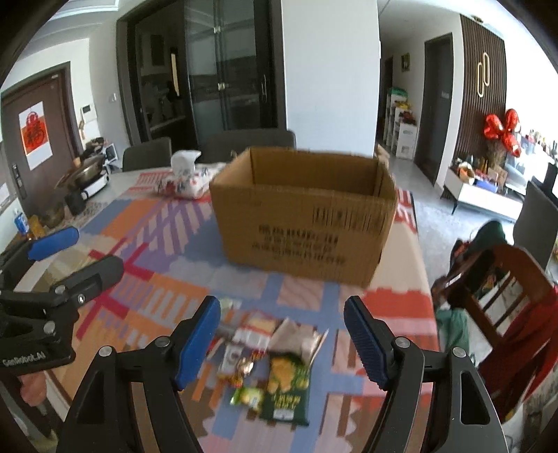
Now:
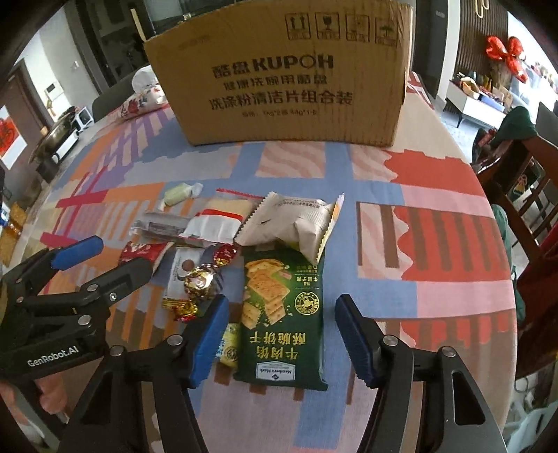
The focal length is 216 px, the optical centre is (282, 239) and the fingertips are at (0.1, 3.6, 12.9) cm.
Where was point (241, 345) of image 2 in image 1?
[265, 400]
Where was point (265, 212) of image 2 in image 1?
[283, 333]
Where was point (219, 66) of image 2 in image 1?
[264, 225]
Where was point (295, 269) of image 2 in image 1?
[297, 366]
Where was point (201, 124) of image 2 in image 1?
[241, 252]
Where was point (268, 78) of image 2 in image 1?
[294, 242]
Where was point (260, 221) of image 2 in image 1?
[280, 338]
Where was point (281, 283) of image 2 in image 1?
[290, 372]
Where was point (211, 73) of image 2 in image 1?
[257, 227]
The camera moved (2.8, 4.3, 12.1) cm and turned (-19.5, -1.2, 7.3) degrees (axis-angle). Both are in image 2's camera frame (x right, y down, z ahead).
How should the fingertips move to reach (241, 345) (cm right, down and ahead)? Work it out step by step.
Same point in image 1: (265, 400)
Lens distortion: too large to triangulate
Estimated depth ≈ 11.0 cm
Right of the camera ≈ -2.3 cm
Down from the camera ≈ 6.0 cm
From the fingertips = (right, down, depth) - fingertips = (-2.3, 6.0, 11.0) - (0.1, 3.6, 12.9) = (-2.4, 2.4, -1.9) cm
Would the fingertips close on that exact spot? maybe
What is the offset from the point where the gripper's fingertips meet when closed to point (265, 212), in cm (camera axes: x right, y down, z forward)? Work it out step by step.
Same point in image 1: (283, 333)
Lens distortion: too large to triangulate
Estimated depth ≈ 15.0 cm
Right of the camera = (x - centre x) · depth / focal length = (265 - 282) · 15.0 / 216 = -1.2 cm
Down from the camera = (y - centre y) · depth / focal length = (212 - 239) · 15.0 / 216 = -1.9 cm
From the fingertips = (right, down, depth) - fingertips = (-1.2, -1.9, 15.0) - (0.1, 3.6, 12.9) = (-1.3, -5.5, 2.1) cm
Would the fingertips close on that exact spot? no
